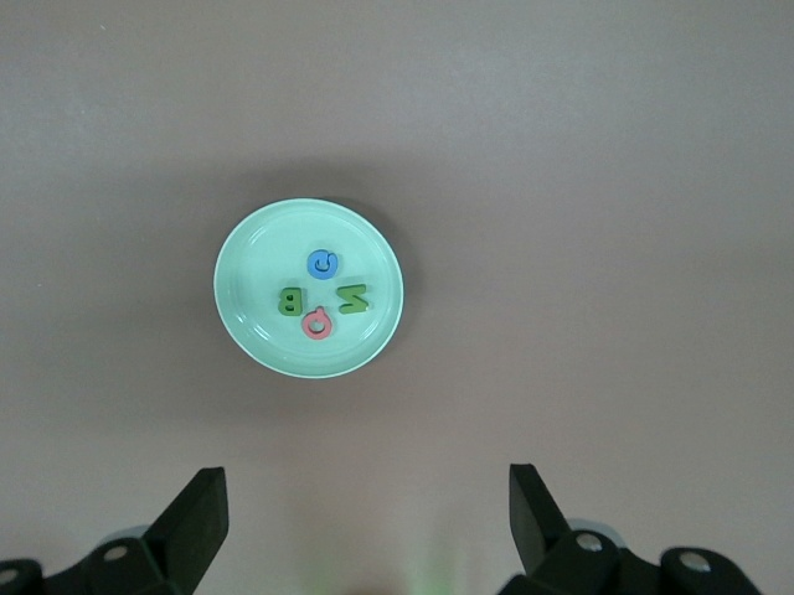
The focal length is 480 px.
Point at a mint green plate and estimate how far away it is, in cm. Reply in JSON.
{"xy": [307, 275], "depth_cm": 52.1}
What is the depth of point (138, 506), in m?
0.629
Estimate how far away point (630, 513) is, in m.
0.629
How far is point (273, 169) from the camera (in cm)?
48.9
